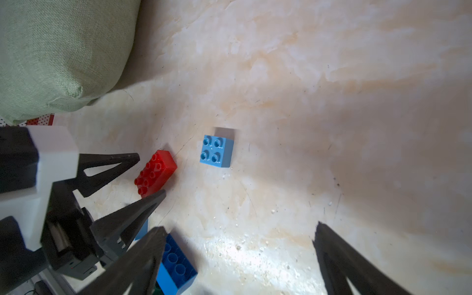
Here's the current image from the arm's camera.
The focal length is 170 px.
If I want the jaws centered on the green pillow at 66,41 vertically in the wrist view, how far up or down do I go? 103mm up
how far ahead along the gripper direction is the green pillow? 164mm
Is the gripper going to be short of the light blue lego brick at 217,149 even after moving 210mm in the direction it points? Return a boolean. false
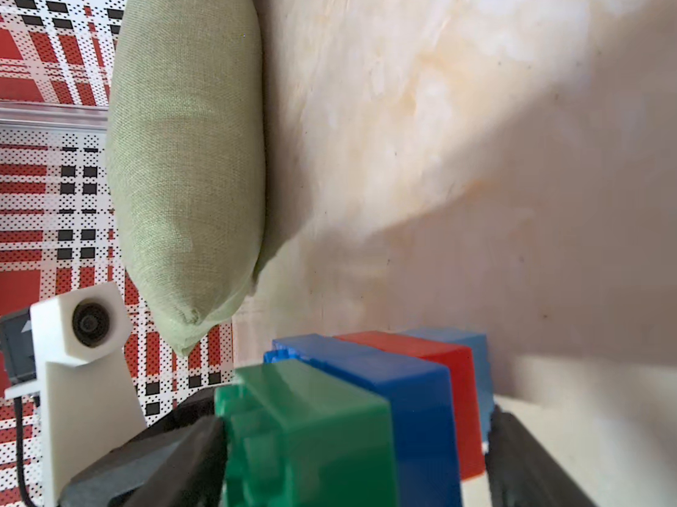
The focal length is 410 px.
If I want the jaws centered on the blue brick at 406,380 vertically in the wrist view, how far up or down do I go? 19mm up
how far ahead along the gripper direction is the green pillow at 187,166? 241mm
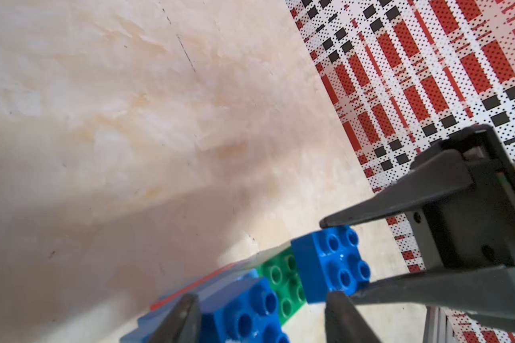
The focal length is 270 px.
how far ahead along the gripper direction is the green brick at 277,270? 43mm
